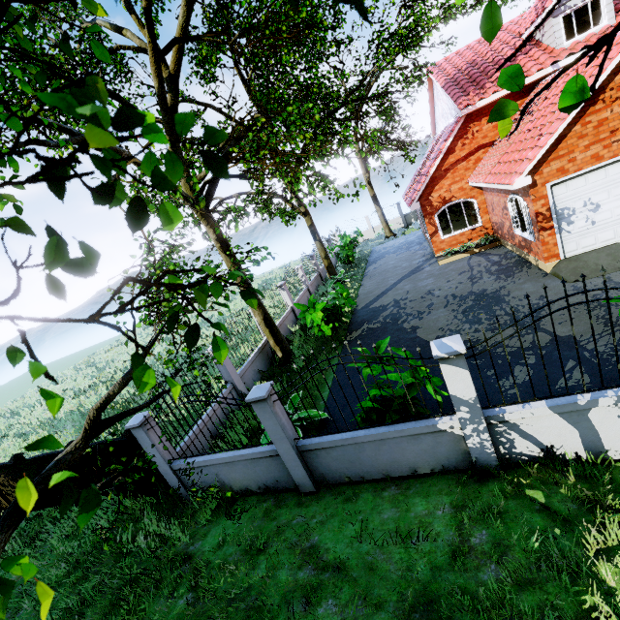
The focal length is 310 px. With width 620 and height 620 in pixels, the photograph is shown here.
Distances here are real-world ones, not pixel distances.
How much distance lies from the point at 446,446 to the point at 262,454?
347 cm

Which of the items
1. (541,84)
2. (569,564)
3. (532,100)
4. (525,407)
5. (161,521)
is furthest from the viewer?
(541,84)

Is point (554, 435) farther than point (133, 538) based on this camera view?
No

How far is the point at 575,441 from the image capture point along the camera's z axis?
14.9 feet

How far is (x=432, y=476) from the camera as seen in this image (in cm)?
532

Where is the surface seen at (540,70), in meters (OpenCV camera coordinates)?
(9.52, -9.92, 12.83)

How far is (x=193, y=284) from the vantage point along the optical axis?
0.71 m

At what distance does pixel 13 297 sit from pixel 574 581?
17.8 ft

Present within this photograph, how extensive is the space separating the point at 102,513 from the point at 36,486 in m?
8.00

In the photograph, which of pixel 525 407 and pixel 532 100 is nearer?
pixel 532 100

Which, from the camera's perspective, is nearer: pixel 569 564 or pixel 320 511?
pixel 569 564

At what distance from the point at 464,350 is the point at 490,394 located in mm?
3327

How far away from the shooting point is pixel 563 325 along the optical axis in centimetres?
779

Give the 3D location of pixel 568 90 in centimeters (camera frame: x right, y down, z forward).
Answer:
(77, -65, 92)

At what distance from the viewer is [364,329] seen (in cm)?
1262

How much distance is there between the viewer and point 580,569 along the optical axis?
348 centimetres

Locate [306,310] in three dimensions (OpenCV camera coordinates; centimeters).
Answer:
(-13, 2, 1181)

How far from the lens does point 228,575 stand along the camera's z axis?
5.14 metres

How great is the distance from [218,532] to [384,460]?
3.59m

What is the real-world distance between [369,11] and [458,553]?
15596 millimetres

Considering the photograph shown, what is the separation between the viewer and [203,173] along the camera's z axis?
982cm

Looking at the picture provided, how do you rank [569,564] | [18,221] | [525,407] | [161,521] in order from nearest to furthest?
1. [18,221]
2. [569,564]
3. [525,407]
4. [161,521]

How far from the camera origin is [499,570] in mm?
3619
